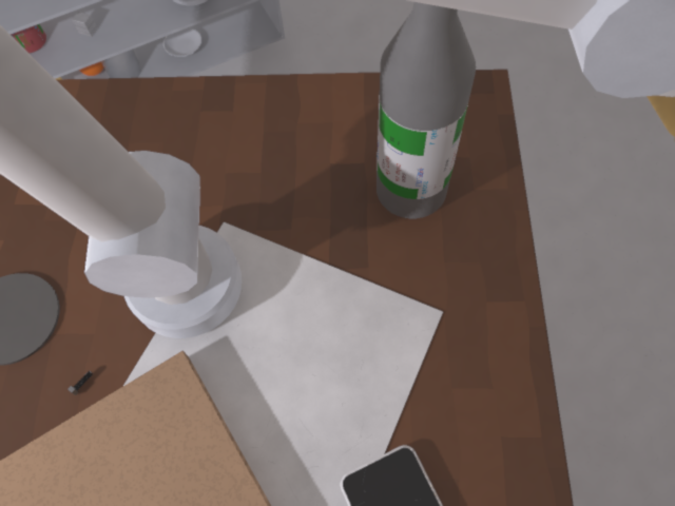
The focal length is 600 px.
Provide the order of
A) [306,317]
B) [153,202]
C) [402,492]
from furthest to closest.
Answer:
[306,317]
[402,492]
[153,202]

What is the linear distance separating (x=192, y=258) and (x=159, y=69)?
4.272ft

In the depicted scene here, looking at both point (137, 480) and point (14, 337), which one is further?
point (14, 337)

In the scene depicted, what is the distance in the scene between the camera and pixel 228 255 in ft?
1.906

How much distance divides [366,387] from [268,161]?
0.899ft

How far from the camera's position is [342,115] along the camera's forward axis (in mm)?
694

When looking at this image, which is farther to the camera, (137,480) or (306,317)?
(306,317)

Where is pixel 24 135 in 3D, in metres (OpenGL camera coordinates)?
(-0.175, 0.066, -0.336)

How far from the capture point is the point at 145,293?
0.499 m

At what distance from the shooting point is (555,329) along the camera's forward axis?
1268mm

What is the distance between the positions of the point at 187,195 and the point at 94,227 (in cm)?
8.2

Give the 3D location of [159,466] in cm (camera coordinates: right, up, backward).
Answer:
(-15.1, -18.2, -51.2)

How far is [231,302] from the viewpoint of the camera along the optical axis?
0.577 metres

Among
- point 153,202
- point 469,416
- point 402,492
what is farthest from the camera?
point 469,416

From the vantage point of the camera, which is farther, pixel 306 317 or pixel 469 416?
pixel 306 317

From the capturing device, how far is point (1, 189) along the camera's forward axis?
2.195ft

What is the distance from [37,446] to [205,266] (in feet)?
0.694

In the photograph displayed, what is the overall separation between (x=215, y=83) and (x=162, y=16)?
35.56 inches

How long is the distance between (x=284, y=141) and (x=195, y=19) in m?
0.960

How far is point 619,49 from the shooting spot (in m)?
0.287

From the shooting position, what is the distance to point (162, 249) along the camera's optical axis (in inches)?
17.47

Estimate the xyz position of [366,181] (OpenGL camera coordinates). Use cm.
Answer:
(3.2, 7.7, -65.4)

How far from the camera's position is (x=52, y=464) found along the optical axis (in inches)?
20.34
